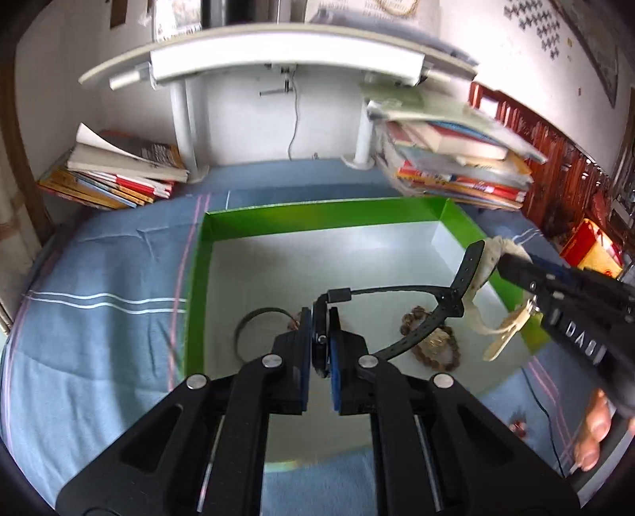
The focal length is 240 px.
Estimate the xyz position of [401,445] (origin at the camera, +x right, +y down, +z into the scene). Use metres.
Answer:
(0.020, 0.047, 0.042)

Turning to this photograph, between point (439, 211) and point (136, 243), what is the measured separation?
1.339 feet

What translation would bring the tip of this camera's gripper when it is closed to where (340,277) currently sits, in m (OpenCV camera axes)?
(0.025, -0.008, 0.128)

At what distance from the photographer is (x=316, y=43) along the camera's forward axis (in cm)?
14.6

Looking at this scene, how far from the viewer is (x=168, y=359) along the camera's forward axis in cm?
17.5

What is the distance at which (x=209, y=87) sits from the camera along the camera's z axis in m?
0.36

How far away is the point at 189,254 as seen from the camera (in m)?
0.27

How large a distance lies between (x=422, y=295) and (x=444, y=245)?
0.08 m

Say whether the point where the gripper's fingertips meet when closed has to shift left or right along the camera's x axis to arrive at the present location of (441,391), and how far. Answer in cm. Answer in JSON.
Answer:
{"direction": "right", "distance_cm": 3.9}

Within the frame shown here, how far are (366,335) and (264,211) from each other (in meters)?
0.15

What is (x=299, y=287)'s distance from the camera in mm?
245

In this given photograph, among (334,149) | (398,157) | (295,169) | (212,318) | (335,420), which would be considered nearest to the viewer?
(335,420)

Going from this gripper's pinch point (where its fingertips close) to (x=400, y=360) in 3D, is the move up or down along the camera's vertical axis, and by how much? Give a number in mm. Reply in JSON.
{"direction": "down", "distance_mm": 60}

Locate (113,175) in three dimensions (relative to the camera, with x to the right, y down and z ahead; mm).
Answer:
(-329, -124, 276)

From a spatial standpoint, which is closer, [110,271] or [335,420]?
[335,420]

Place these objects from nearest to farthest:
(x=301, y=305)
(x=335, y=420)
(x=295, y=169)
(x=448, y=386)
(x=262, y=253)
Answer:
(x=448, y=386), (x=335, y=420), (x=301, y=305), (x=262, y=253), (x=295, y=169)

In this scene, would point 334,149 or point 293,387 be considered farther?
point 334,149

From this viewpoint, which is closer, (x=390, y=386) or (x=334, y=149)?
(x=390, y=386)

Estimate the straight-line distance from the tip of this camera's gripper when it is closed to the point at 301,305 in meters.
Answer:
0.10

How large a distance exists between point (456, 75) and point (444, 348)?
0.999 feet

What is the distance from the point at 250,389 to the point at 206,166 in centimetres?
49.0

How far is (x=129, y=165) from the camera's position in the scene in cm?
28.2

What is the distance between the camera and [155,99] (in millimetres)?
331

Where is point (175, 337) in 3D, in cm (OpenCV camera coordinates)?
(-13.3, 8.0, 19.2)

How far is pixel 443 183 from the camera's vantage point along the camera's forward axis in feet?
1.23

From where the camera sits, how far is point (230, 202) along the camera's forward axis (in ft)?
1.09

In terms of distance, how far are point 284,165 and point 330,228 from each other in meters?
0.27
